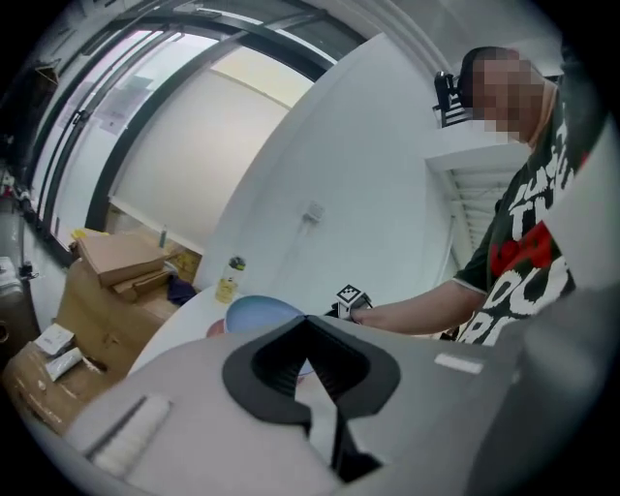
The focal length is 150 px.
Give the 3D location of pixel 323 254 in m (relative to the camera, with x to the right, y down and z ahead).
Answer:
(0.080, 0.043, 0.773)

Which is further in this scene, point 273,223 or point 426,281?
point 426,281

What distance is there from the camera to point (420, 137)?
1056 mm

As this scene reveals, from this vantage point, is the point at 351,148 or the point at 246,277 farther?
the point at 351,148

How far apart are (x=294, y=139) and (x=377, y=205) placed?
636mm

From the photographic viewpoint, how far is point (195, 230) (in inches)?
29.23

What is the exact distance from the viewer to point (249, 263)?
628mm

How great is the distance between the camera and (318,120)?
642 mm

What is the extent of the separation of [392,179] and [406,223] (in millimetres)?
370

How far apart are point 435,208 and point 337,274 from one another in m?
1.423

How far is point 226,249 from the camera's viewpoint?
569 millimetres

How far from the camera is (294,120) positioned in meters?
0.583

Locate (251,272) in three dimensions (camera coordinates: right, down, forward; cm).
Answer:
(-25.9, 12.1, 63.7)

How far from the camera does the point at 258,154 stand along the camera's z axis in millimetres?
551

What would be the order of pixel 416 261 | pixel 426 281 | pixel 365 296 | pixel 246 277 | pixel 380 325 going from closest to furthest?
1. pixel 380 325
2. pixel 365 296
3. pixel 246 277
4. pixel 416 261
5. pixel 426 281

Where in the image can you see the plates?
(260, 315)

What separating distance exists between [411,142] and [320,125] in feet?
3.166

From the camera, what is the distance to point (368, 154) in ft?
2.634
